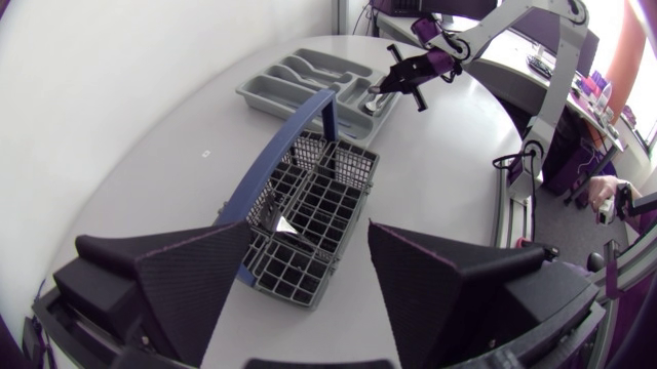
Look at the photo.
| sensor-to-cutlery basket seen at (339, 191) distance | 29.0 cm |
| the tabletop seen at (153, 153) depth estimate | 50.4 cm |
| closer to viewer the point at (475, 237) vs the point at (327, 72) | The point at (475, 237) |
| depth at the point at (140, 146) | 52.6 cm |
| the point at (275, 50) camera depth | 80.4 cm |
| farther target (the point at (339, 140), the point at (413, 166)) | The point at (413, 166) |
| lens-to-point at (308, 174) distance | 29.4 cm |
| distance the cutlery basket seen at (339, 191) to the tabletop seen at (153, 153) | 51.5 cm |
